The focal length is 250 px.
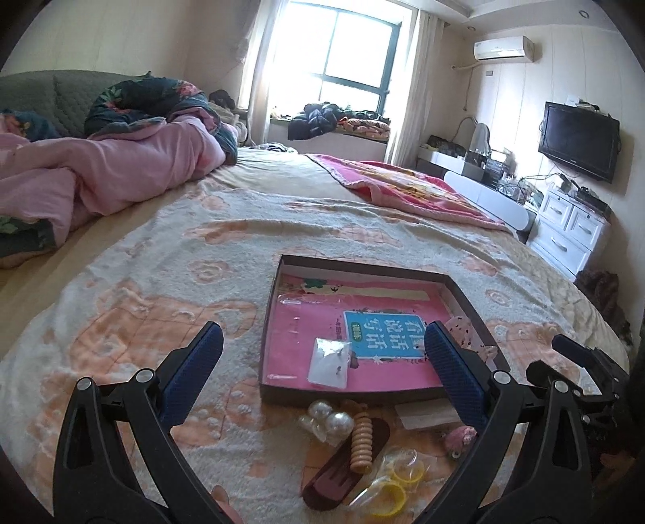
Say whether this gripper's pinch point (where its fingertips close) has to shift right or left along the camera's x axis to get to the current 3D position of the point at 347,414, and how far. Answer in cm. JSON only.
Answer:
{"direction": "right", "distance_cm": 2.2}

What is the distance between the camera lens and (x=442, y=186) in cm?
148.1

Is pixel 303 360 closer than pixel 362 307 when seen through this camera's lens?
Yes

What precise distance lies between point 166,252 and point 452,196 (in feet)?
4.53

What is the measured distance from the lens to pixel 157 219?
0.47 m

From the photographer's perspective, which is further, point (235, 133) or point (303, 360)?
point (235, 133)

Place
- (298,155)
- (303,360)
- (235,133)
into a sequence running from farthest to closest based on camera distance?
(298,155) → (235,133) → (303,360)

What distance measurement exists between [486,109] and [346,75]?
1866 millimetres

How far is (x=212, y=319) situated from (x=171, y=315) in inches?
2.28

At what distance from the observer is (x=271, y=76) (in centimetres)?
201.6

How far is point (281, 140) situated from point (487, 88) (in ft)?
8.26

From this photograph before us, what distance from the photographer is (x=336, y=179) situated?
1.04 metres

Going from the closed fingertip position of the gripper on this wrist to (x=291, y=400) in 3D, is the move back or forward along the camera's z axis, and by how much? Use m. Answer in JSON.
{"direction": "forward", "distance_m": 0.068}

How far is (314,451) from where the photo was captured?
0.549 ft

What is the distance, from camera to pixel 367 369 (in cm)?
25.9

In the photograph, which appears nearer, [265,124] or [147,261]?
[147,261]

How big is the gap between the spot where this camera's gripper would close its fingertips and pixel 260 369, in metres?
0.12

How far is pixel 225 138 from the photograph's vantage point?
101.0cm

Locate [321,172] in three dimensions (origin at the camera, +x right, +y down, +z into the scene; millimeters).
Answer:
(-1, -400, 1137)

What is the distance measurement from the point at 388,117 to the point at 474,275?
117.90 inches

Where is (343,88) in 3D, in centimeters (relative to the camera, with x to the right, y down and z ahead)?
(29.4, -225.1, 275.6)

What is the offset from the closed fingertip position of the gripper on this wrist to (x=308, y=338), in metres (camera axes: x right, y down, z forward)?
(-0.016, 0.064, 0.159)

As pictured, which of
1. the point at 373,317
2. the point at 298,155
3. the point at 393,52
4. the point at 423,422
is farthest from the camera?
the point at 393,52

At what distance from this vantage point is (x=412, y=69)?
6.934ft

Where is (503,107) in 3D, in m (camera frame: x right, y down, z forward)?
(1.898, -1.563, 1.704)

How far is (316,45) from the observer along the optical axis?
7.842 feet

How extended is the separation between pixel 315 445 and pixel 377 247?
0.43m
